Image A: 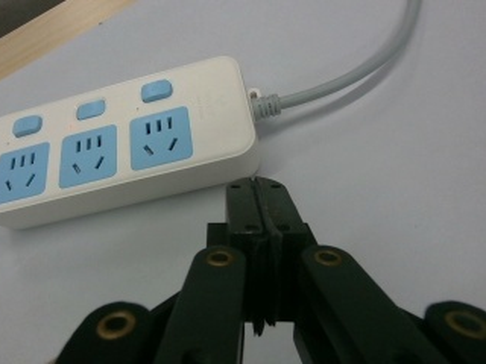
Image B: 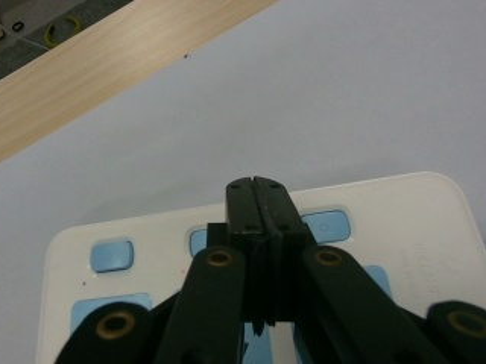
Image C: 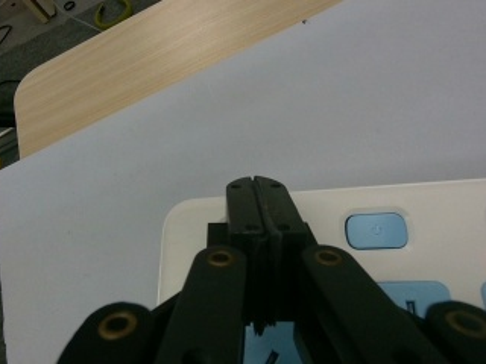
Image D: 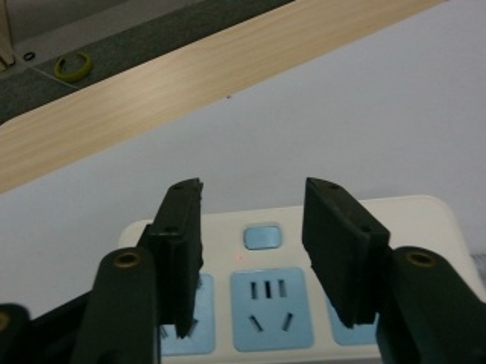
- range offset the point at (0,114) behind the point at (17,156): 94.8 cm
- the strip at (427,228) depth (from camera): 15.9 cm
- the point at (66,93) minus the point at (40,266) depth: 104.2 cm
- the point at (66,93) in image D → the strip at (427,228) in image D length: 137.4 cm
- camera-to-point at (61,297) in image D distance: 18.4 cm
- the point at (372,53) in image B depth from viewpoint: 18.0 cm
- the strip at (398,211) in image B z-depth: 12.0 cm
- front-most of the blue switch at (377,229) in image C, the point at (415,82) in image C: the blue switch at (377,229) in image C
